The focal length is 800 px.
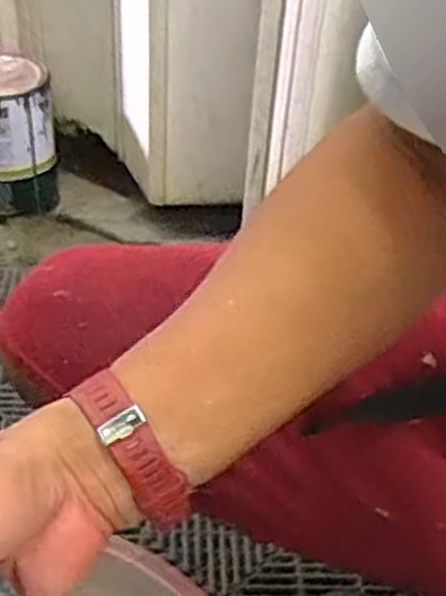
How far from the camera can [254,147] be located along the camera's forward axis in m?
1.049

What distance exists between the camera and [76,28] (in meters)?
1.483

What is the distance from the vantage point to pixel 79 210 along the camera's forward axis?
1.332 metres

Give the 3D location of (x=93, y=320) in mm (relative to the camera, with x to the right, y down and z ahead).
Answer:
(-80, 15, 494)

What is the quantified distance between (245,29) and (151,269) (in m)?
0.720

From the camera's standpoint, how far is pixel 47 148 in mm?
1278

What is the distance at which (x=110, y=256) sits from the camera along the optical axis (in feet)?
1.709

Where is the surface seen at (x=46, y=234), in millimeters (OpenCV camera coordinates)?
(-277, -93, 1280)

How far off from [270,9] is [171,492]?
2.403 ft

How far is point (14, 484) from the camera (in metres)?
0.318

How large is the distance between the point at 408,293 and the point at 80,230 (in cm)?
97.1

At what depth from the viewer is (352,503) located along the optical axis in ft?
1.467

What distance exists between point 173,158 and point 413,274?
2.790 ft

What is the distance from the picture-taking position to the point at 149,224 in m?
1.356

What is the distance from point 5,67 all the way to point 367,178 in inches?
41.15

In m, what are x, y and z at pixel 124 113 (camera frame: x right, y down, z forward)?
(-0.157, -0.282, 1.324)

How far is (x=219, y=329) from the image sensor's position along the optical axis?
366 millimetres
